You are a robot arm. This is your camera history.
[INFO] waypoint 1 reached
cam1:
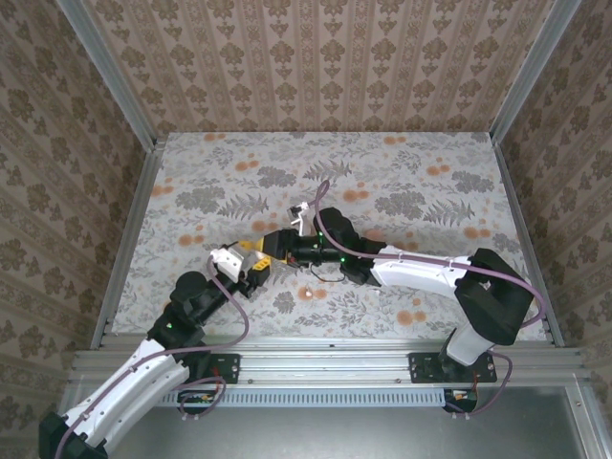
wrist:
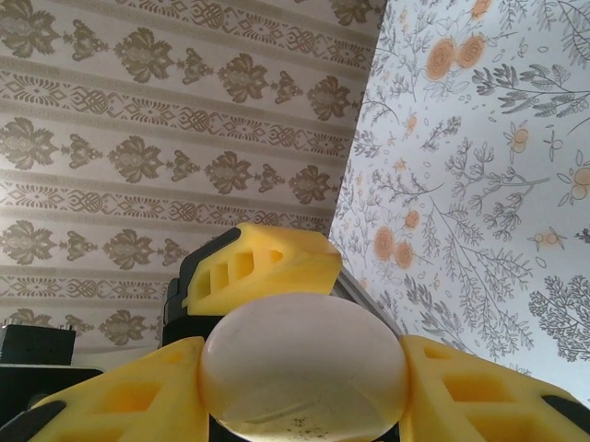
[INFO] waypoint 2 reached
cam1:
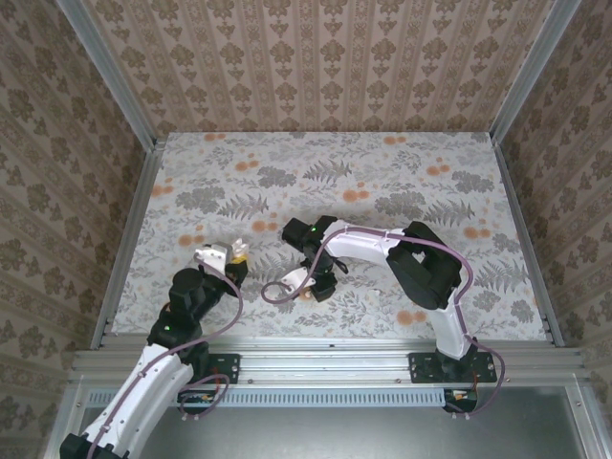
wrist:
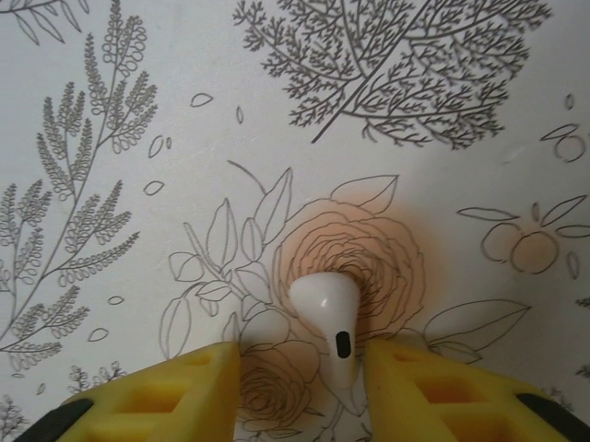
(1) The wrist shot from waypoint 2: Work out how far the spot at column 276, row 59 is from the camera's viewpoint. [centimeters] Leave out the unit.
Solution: 8.0
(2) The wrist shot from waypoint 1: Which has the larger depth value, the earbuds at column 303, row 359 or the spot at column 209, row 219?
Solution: spot at column 209, row 219
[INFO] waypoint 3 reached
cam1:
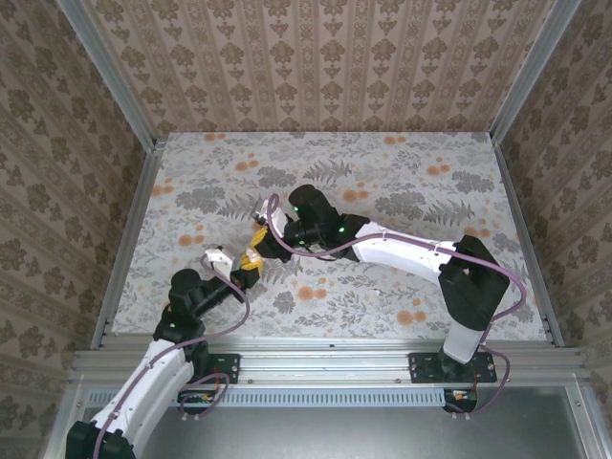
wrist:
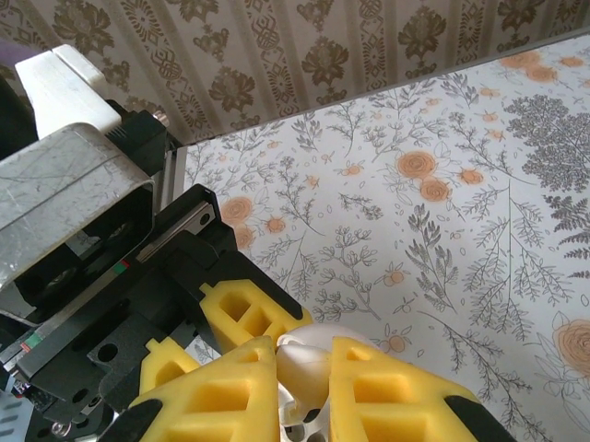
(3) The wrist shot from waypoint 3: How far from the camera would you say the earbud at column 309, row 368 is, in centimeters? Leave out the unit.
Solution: 9.4
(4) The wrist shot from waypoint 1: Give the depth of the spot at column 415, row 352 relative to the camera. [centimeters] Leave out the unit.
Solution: 8.1
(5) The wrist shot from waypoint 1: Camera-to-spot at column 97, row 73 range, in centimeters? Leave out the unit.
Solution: 47.0
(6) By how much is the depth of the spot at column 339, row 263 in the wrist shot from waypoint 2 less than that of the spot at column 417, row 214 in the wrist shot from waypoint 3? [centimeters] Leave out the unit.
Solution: 25.7
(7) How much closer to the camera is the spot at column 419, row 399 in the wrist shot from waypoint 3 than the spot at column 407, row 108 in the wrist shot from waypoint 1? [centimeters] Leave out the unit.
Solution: 33.7
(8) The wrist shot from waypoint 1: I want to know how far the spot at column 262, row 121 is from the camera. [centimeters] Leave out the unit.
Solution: 55.3
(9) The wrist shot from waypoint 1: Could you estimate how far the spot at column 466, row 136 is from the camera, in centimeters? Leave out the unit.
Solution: 31.6
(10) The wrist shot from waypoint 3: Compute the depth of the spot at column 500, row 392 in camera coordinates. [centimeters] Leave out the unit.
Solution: 24.3
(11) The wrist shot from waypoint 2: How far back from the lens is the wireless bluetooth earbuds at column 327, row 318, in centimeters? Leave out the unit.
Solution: 8.3
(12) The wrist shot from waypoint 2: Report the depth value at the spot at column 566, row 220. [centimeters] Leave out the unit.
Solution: 8.2
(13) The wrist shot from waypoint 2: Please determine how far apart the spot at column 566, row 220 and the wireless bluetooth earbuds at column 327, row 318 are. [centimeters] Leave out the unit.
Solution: 5.9
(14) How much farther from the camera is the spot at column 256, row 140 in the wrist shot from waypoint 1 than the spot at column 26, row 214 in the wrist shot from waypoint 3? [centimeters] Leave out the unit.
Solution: 48.3
